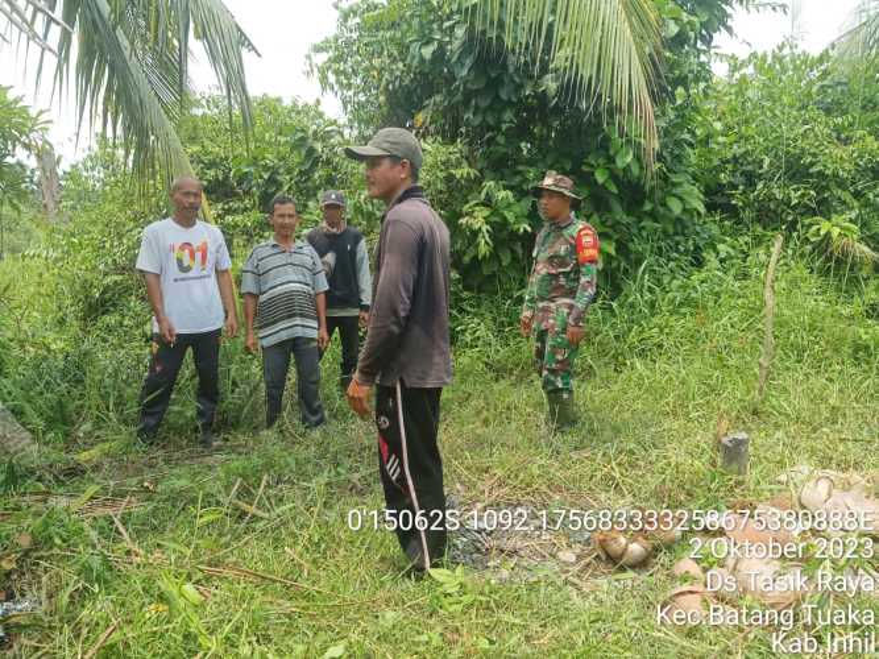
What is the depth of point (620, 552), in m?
2.920
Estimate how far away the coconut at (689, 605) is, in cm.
253.1
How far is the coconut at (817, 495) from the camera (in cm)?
311.1
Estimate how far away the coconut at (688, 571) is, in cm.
278.1
